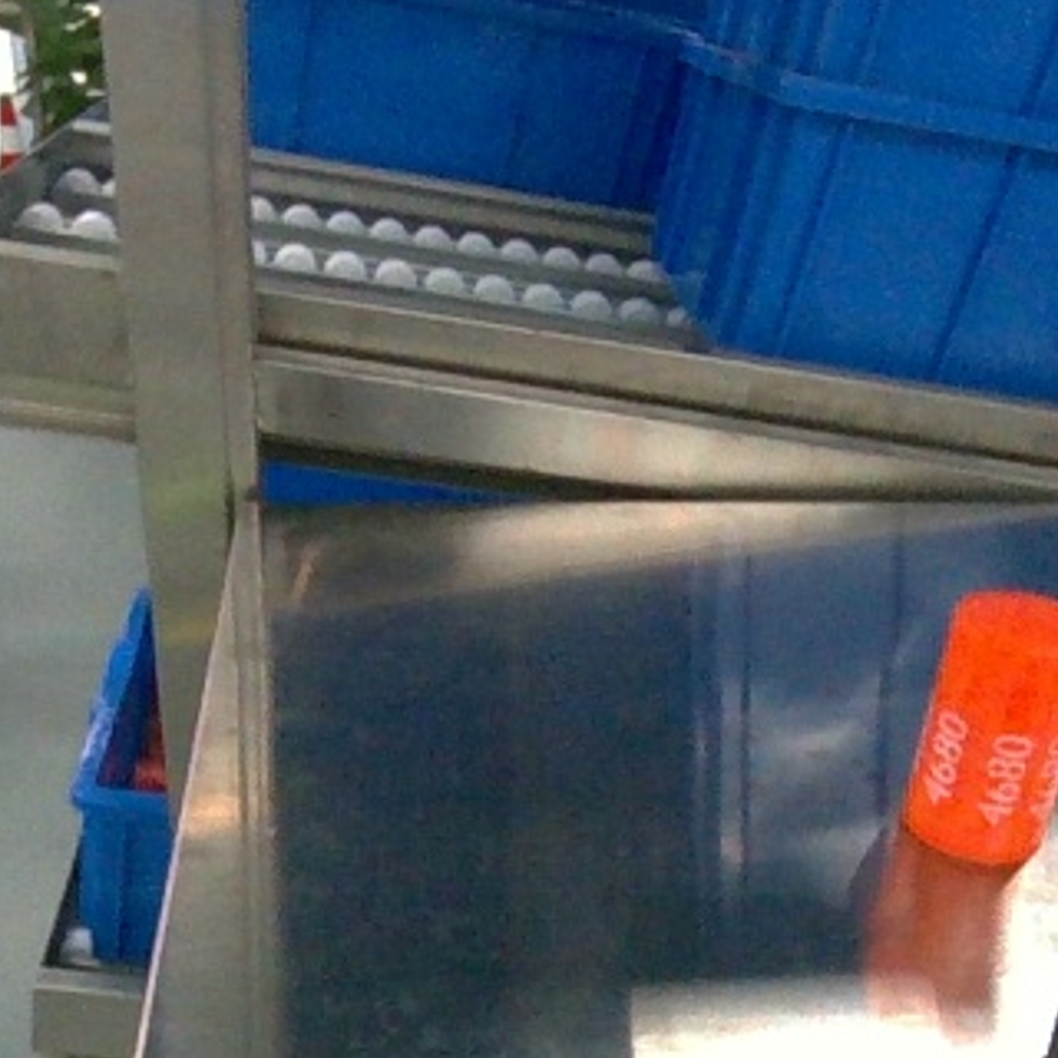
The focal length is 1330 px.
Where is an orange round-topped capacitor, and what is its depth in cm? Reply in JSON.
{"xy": [1023, 652], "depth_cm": 41.8}
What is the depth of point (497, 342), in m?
0.76
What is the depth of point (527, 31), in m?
1.14
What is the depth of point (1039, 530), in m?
0.72
